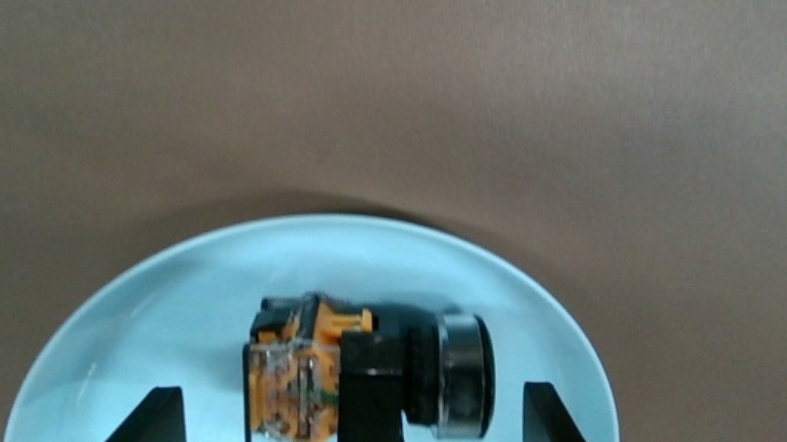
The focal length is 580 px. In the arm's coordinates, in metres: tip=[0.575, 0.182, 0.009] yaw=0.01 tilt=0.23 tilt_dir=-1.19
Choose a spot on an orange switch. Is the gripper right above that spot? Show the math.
Orange switch: pixel (361, 386)
Going straight down, the gripper lands at: (357, 396)
Offset right in the picture ~ 0.001 m
Offset up in the picture ~ 0.012 m
Picture right, in the arm's axes = (cos(yaw), sin(yaw)) = (cos(0.01), sin(0.01)) = (1.000, 0.010)
Picture up, in the arm's axes = (-sin(yaw), cos(yaw)) = (-0.010, 1.000)
Move = offset right * picture right + offset up * picture up = 0.001 * (1.000, 0.010) + 0.012 * (-0.010, 1.000) = (0.001, 0.012) m
Goal = tip + move = (0.575, 0.182) + (0.001, 0.012) = (0.576, 0.194) m
Length of the move = sqrt(0.001**2 + 0.012**2) = 0.012 m
Lined up (within 0.02 m)? 0.012 < 0.02, so yes
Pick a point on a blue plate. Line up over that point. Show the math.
Blue plate: pixel (139, 336)
Going straight down, the gripper lands at: (357, 396)
Offset right in the picture ~ -0.064 m
Offset up in the picture ~ 0.015 m
Picture right, in the arm's axes = (cos(yaw), sin(yaw)) = (cos(0.01), sin(0.01)) = (1.000, 0.010)
Picture up, in the arm's axes = (-sin(yaw), cos(yaw)) = (-0.010, 1.000)
Move = offset right * picture right + offset up * picture up = -0.064 * (1.000, 0.010) + 0.015 * (-0.010, 1.000) = (-0.064, 0.014) m
Goal = tip + move = (0.575, 0.182) + (-0.064, 0.014) = (0.511, 0.196) m
Length of the move = sqrt((-0.064)**2 + 0.014**2) = 0.066 m
Lined up before moving (within 0.02 m)? 0.066 >= 0.02, so no
